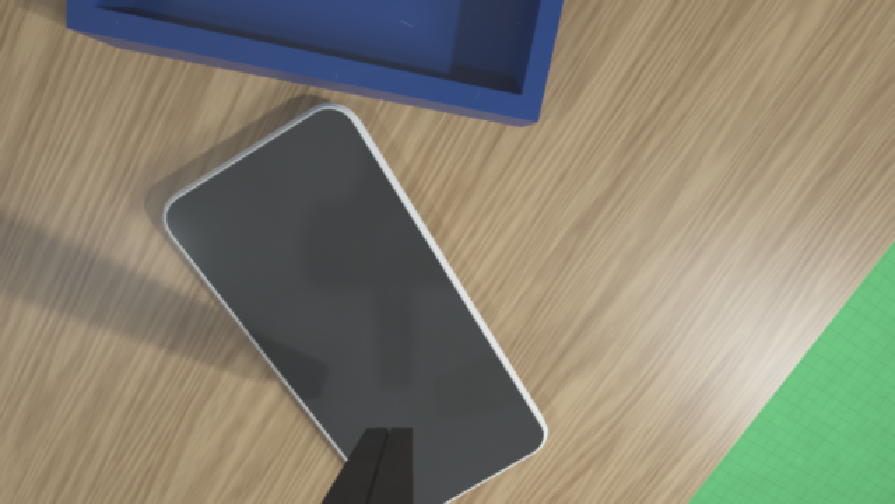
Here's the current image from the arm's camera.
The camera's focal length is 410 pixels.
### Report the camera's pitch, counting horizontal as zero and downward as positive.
Roughly 77 degrees

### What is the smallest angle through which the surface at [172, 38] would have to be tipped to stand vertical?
Roughly 90 degrees

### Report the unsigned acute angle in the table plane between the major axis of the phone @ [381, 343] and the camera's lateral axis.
Roughly 59 degrees

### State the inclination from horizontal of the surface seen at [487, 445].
Roughly 0 degrees

